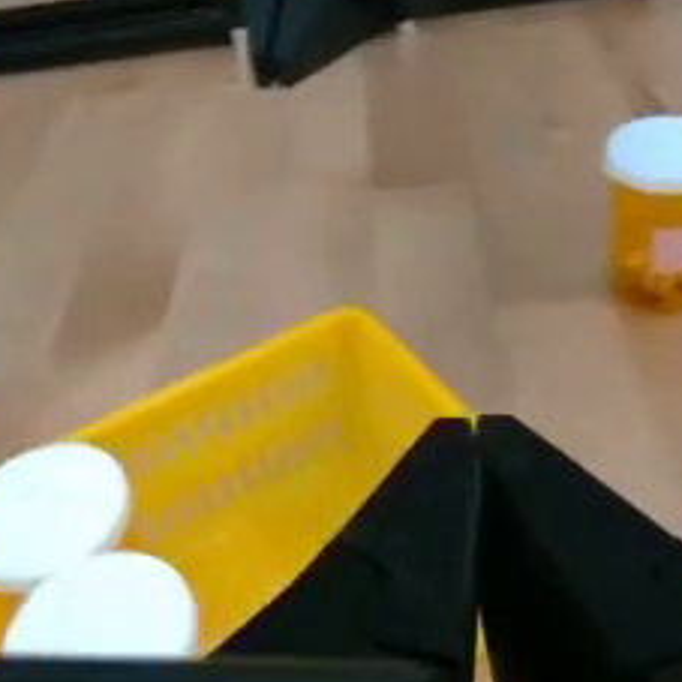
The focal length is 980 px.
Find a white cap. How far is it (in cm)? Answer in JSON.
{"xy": [112, 611], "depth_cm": 22.0}
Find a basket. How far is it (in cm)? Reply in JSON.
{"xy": [259, 449], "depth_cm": 31.9}
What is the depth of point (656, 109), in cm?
51.2
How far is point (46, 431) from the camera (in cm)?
37.4
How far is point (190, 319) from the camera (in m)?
0.419
